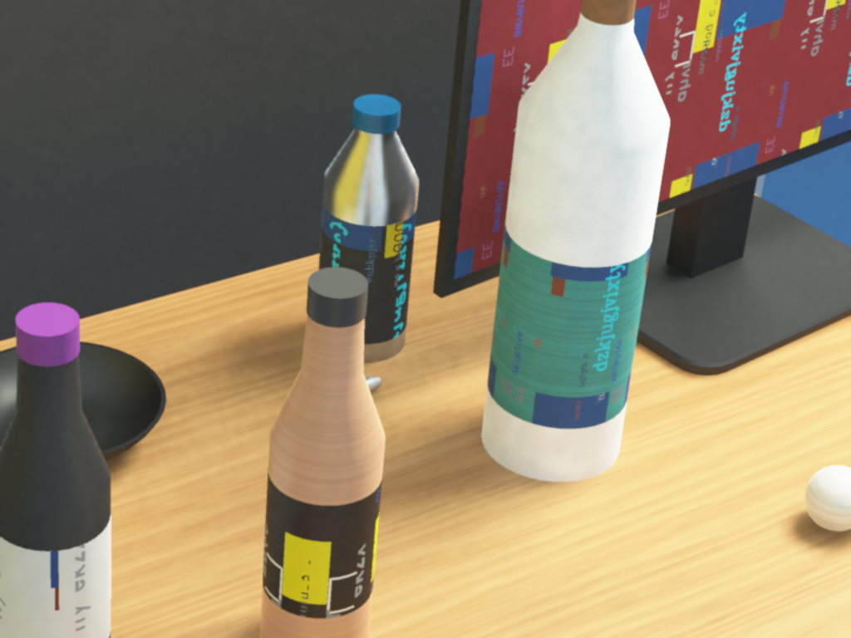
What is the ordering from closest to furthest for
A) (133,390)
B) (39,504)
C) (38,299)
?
(39,504) → (133,390) → (38,299)

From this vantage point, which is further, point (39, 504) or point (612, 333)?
point (612, 333)

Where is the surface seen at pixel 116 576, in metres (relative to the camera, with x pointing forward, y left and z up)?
(1.242, 0.175, -0.146)

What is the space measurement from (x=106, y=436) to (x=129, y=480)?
0.04 m

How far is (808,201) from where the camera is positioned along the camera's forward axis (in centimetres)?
306.7

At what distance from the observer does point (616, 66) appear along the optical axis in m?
1.23

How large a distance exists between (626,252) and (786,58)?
0.29m

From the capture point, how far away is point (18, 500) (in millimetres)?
1062

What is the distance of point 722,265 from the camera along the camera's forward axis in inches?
62.04

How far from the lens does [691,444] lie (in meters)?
1.40

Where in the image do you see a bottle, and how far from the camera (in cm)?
[52, 492], 105.9 cm

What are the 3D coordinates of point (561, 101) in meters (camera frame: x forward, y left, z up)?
(1.234, -0.077, 0.123)

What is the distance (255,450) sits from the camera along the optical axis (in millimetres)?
1355

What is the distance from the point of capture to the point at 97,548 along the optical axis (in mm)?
1090

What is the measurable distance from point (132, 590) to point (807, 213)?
1.96 m

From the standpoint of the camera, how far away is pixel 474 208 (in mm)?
1345

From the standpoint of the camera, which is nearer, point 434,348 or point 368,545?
point 368,545

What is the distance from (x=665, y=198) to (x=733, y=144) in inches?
2.64
